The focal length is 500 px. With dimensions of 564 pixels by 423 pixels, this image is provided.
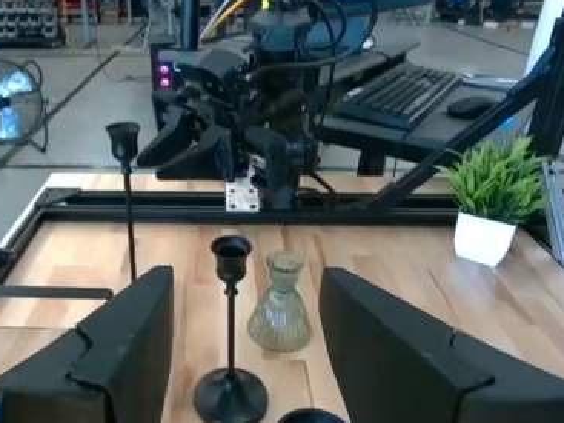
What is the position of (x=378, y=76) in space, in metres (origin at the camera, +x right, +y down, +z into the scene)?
(0.224, -0.324, 1.229)

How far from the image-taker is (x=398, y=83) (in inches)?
46.41

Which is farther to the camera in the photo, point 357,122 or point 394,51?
point 394,51

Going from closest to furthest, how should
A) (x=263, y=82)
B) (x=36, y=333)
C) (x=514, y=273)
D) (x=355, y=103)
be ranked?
1. (x=36, y=333)
2. (x=263, y=82)
3. (x=514, y=273)
4. (x=355, y=103)

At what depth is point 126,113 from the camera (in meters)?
3.85

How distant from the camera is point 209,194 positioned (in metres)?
0.81

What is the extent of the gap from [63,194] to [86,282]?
0.23m

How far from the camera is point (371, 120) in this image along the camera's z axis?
39.64 inches

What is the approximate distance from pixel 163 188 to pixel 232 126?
1.245 ft

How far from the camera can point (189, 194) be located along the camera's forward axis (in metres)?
0.81

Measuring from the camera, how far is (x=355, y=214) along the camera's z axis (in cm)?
77.9

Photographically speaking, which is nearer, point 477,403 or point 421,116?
point 477,403

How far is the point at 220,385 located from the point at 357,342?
1.315 feet

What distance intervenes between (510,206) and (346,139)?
0.41 meters

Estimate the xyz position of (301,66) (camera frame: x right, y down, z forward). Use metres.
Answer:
(0.019, -0.151, 0.526)

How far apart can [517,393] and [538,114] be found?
75.6 cm

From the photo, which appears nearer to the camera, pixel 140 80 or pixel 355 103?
pixel 355 103

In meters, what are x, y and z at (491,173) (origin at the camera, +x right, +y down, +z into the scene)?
(0.254, -0.048, 0.661)

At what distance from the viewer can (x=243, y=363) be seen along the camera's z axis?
51.0cm

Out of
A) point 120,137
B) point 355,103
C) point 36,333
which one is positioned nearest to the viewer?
point 36,333

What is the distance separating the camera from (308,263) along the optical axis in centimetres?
68.2

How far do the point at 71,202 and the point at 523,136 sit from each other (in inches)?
26.61

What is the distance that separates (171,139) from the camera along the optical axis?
50.7 cm
